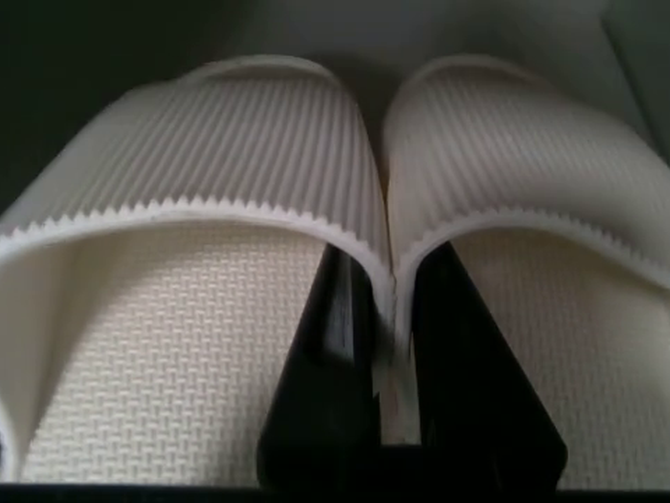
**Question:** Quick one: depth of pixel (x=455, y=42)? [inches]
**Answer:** 11.5 inches

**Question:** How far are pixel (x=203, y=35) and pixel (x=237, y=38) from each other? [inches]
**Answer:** 0.9 inches

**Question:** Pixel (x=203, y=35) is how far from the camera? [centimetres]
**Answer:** 30.6 centimetres

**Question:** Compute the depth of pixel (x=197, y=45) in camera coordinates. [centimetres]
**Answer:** 30.7 centimetres

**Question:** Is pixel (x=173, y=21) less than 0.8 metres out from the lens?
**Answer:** yes

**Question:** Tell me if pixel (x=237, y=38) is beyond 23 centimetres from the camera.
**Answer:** yes

